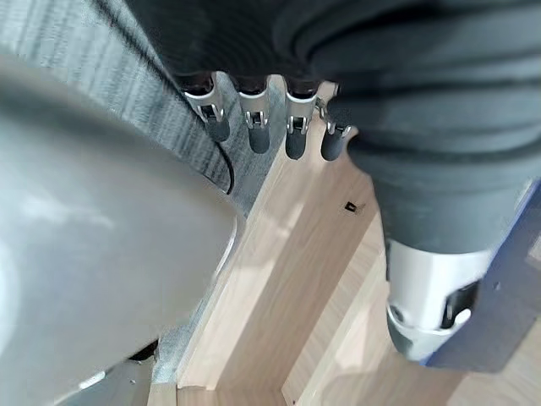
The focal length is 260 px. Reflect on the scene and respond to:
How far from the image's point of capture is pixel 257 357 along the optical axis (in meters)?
0.785

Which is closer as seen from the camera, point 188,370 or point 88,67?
point 88,67

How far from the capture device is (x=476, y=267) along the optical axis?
6.0 cm

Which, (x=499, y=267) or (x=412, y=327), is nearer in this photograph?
(x=412, y=327)

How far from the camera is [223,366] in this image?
0.753m

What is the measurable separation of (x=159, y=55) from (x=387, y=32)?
0.069 metres

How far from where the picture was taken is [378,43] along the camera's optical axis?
0.045m

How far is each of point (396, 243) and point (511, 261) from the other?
0.370 m

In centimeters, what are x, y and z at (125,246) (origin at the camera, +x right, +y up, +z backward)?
(-6.3, -1.2, -11.3)

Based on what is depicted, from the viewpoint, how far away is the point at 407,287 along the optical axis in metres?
0.069

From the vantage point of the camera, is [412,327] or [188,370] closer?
[412,327]

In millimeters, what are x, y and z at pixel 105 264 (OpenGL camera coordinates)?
(-69, -19, -110)

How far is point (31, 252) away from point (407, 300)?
0.399 ft

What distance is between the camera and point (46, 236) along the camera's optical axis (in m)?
0.093

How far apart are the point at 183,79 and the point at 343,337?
32.6 cm

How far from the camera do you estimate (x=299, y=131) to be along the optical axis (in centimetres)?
16.4

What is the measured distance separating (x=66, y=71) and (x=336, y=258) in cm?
73.8

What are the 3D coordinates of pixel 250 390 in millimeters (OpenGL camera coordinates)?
(-70, -515, -792)

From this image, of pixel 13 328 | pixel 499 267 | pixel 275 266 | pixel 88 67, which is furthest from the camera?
pixel 275 266

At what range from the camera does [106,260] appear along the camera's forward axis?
0.110 m

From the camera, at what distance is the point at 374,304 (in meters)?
0.324

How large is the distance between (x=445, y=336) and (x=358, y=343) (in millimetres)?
296

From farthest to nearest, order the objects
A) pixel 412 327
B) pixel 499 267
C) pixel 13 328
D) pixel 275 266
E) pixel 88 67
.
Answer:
pixel 275 266
pixel 88 67
pixel 499 267
pixel 13 328
pixel 412 327
